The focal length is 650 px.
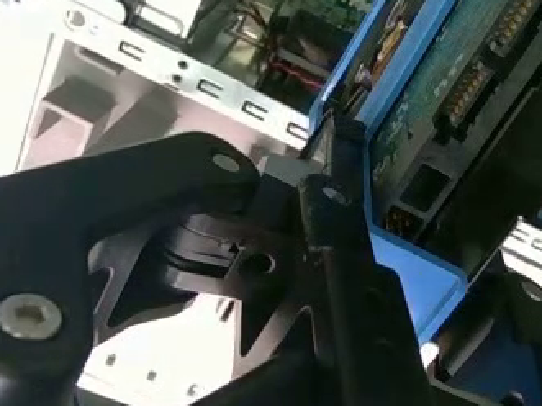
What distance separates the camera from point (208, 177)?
0.364 ft

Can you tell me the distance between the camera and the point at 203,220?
0.111m

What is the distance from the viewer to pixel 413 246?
0.127 meters

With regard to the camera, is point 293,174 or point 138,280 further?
point 293,174

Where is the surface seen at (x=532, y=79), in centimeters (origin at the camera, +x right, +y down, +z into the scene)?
(5.0, -2.4, 11.8)

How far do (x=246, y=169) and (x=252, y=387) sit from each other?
0.048 metres

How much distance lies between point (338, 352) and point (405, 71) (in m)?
0.091

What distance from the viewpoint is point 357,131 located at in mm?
158

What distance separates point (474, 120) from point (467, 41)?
0.053 ft

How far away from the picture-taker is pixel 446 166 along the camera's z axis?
129mm

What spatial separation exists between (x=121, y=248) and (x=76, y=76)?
41.5cm

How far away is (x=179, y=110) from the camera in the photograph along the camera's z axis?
48.7cm

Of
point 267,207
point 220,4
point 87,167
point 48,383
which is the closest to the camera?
point 48,383

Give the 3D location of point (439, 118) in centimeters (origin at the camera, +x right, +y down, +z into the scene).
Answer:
(3.4, -1.7, 12.7)

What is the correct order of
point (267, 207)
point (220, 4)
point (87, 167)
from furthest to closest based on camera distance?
point (220, 4), point (267, 207), point (87, 167)

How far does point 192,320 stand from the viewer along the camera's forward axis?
1.933 ft

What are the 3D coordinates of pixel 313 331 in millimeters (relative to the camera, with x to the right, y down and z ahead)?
(6, 18, 92)

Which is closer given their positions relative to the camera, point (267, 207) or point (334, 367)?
point (334, 367)

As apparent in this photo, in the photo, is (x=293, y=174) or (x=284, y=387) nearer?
(x=284, y=387)

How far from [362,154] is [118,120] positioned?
0.368m

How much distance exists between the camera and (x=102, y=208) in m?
0.094

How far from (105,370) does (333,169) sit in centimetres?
54.4

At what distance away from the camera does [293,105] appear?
301 millimetres
